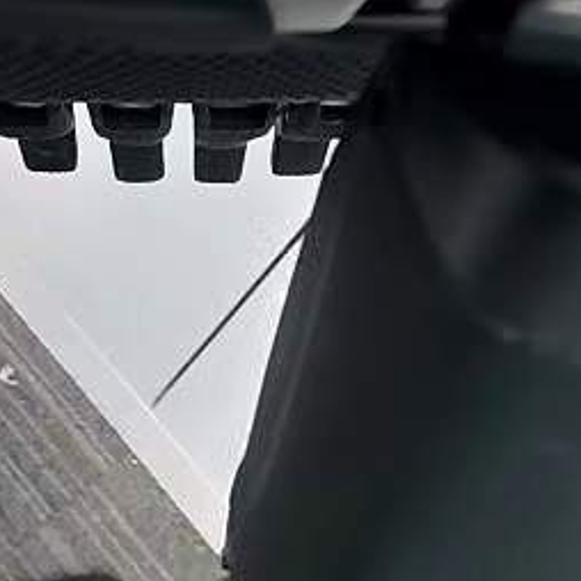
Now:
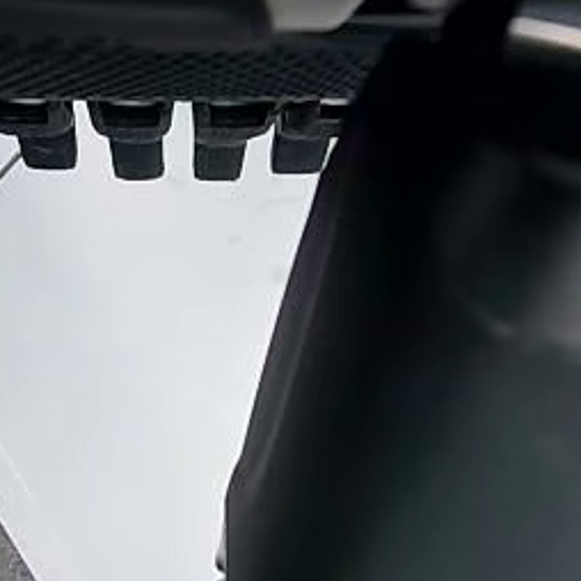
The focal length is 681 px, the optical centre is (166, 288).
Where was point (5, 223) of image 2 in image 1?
[247, 345]
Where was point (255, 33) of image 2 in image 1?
on the gripper
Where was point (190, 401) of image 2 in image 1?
hidden
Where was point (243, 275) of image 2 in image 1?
hidden
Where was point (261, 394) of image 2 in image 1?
on the gripper
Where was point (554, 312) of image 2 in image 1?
on the gripper
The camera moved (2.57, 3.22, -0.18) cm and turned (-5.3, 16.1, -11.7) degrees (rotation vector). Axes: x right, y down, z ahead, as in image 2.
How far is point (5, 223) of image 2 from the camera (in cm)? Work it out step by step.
Match in image 1: (247, 345)
Lens distortion: small
Without the rotation = (247, 345) rotated by (5.3, -16.1, 11.7) degrees = (49, 278)
Parallax in y = 278 − 223 = 55 px
Pixels from centre = 278 − 288 = -10 px
Depth = (focal length × move down − pixels from centre × move ahead) ÷ parallax = (681 × 3.22 − (-10) × (-0.18)) ÷ 55 = (2192.82 − 1.8) ÷ 55 = 2191.02 ÷ 55 = 39.8 cm
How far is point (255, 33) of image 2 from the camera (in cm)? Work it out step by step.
Match in image 1: it moves with the camera, so can't triangulate
Depth ≈ 5.4 cm
